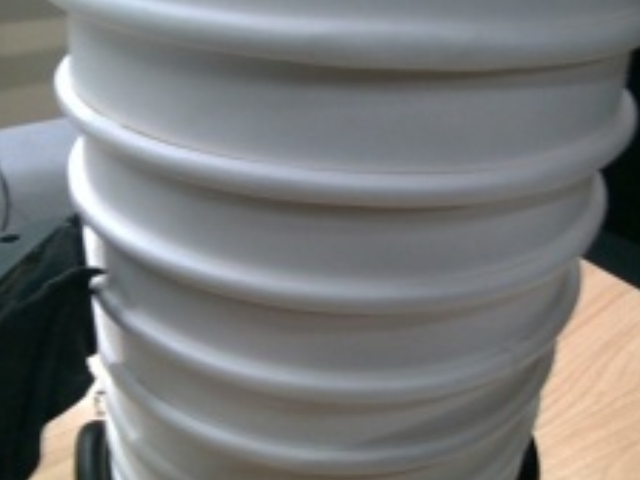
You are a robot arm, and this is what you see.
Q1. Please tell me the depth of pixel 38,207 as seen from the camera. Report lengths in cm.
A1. Roughly 176.9 cm.

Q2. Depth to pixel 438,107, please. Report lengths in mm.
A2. I'd estimate 54 mm.

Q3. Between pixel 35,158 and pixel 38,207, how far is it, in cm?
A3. That's roughly 35.4 cm.

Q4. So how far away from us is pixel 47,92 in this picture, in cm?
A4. 146.4 cm.

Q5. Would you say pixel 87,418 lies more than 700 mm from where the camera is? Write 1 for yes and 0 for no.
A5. 0

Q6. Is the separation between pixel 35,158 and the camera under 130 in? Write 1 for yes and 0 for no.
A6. 1

